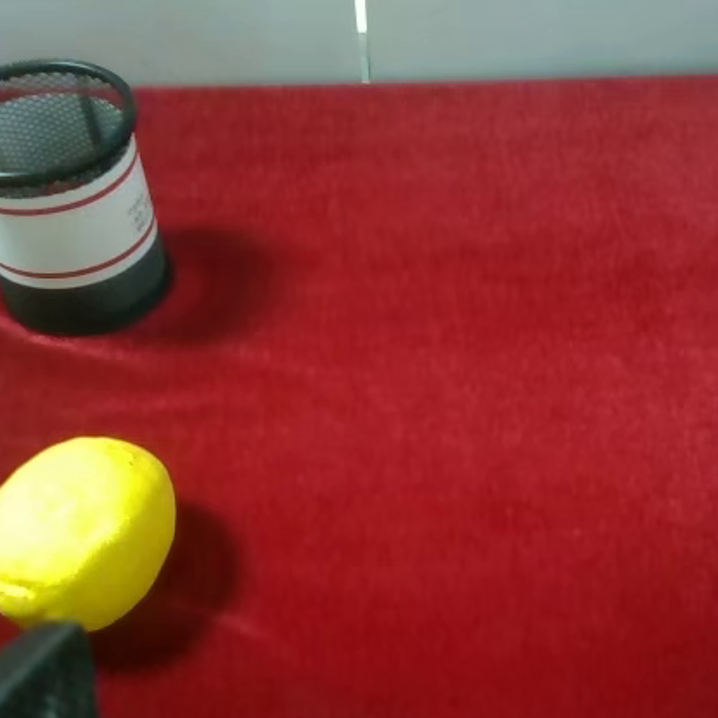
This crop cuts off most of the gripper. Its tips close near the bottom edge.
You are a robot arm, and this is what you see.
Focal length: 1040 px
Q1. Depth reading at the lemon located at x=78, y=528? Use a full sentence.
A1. Measured from the camera, the lemon located at x=78, y=528 is 37.2 centimetres away.

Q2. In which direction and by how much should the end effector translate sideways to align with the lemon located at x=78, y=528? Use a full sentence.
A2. The TCP must translate sideways to align with the lemon located at x=78, y=528, by 13.8 centimetres left.

